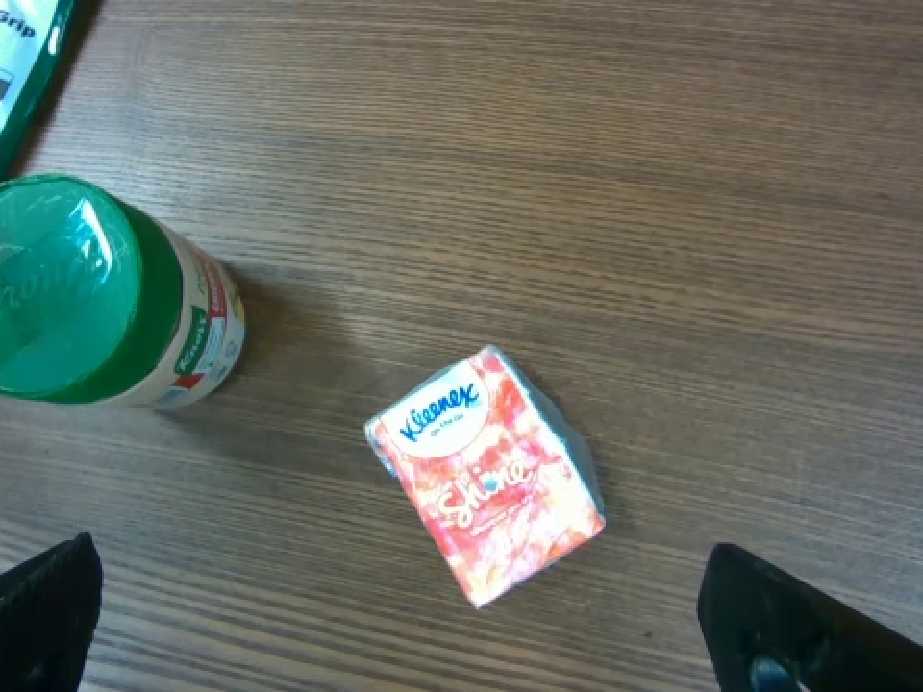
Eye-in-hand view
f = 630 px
> how far left-right is the orange Kleenex tissue pack relative to the hand
a. right 25mm
b. left 25mm
a. right 25mm
> Estimate how much forward motion is left before the fingertips draw level with the orange Kleenex tissue pack.
a. 30mm
b. 16mm
c. 106mm
d. 57mm
c. 106mm
